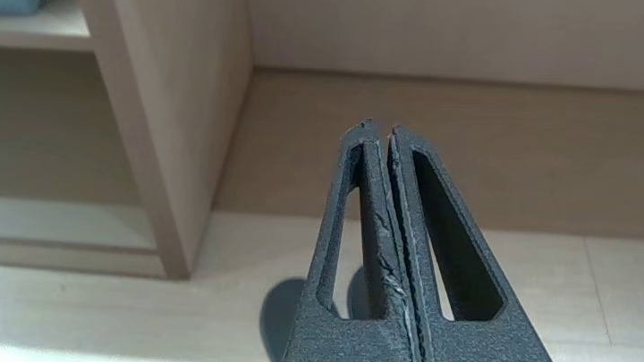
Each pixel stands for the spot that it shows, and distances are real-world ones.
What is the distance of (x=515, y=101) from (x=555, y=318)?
46.7cm

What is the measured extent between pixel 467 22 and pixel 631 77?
13.93 inches

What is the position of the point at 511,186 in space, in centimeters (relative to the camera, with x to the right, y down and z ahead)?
(32.6, 0.9, 98.2)

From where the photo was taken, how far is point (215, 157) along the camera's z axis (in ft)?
3.12

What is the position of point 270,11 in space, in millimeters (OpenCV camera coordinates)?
(-97, -327, 1106)

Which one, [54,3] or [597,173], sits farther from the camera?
[597,173]

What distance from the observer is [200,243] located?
91.9 cm

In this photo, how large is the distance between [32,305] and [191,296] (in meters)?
0.23

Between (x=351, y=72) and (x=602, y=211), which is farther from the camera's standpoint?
(x=351, y=72)

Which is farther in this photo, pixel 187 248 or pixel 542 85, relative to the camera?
pixel 542 85

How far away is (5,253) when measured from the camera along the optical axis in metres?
0.87

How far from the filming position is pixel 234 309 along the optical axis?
84.1 cm

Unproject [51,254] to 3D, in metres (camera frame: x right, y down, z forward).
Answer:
(-0.394, 0.106, 0.858)

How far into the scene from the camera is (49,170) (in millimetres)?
922

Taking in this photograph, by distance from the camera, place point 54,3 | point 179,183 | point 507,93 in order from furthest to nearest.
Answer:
point 507,93, point 179,183, point 54,3

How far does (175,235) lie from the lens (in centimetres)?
79.2

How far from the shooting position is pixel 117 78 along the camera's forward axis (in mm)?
600

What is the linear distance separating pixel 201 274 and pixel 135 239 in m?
0.11

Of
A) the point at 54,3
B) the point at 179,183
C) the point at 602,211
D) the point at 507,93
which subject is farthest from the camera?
the point at 507,93

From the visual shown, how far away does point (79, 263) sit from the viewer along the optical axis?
2.847 ft

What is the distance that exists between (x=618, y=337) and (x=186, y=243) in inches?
24.39

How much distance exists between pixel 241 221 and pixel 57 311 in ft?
0.97

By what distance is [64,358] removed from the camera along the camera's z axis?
79.7 centimetres
